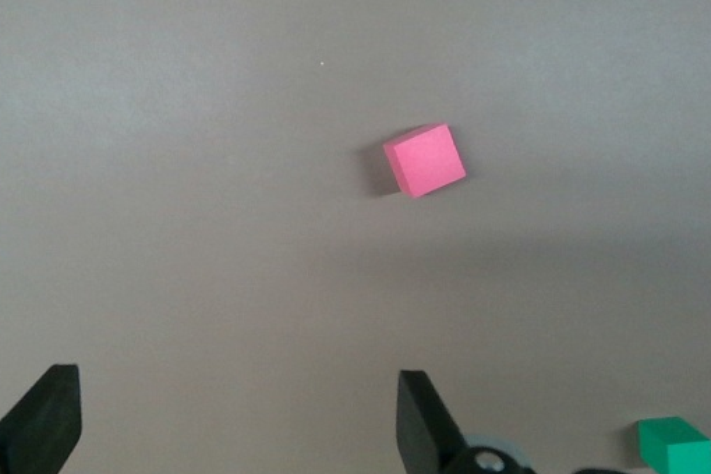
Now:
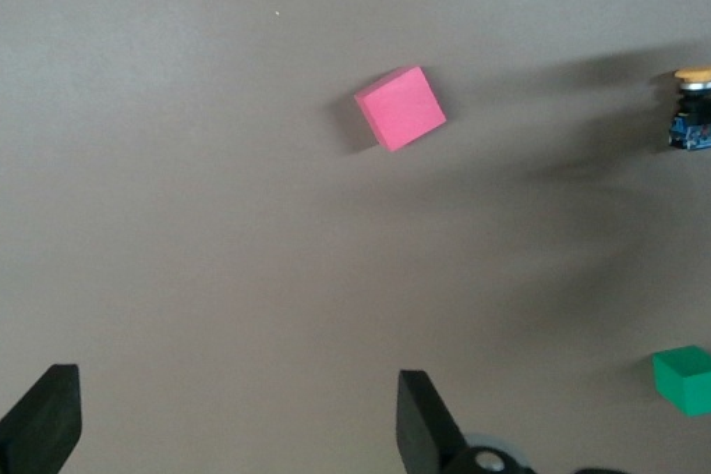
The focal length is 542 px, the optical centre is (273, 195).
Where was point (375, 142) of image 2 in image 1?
[398, 189]
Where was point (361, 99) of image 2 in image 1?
[390, 148]
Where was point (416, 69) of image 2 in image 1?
[443, 126]
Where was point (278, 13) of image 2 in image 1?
[322, 63]
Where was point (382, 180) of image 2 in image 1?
[400, 225]
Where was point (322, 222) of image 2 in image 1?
[340, 258]
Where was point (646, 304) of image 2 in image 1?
[635, 371]
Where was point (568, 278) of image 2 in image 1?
[563, 337]
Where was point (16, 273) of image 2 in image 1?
[44, 274]
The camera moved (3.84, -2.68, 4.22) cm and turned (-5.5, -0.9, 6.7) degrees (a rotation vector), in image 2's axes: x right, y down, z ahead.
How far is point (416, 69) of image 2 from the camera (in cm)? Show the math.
Same point in image 1: (443, 126)
Lens distortion: small
Without the rotation = (443, 126) rotated by (5.5, 0.9, -6.7) degrees = (443, 51)
Parallax in x = 443 - 416 = 27 px
Pixels from centre = 443 - 273 = 170 px
Depth = (focal length * move right - pixels from centre * move ahead) / parallax = (542 * 3.84 - 170 * 4.22) / 27 = (2081.28 - 717.4) / 27 = 1363.88 / 27 = 50.5 cm
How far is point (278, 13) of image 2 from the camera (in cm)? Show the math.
Same point in image 1: (322, 63)
Lens distortion: small
Without the rotation = (322, 63) rotated by (5.5, 0.9, -6.7) degrees = (313, 1)
Parallax in x = 313 - 278 = 35 px
Pixels from centre = 313 - 273 = 40 px
Depth = (focal length * move right - pixels from centre * move ahead) / parallax = (542 * 3.84 - 40 * 4.22) / 35 = (2081.28 - 168.8) / 35 = 1912.48 / 35 = 54.6 cm
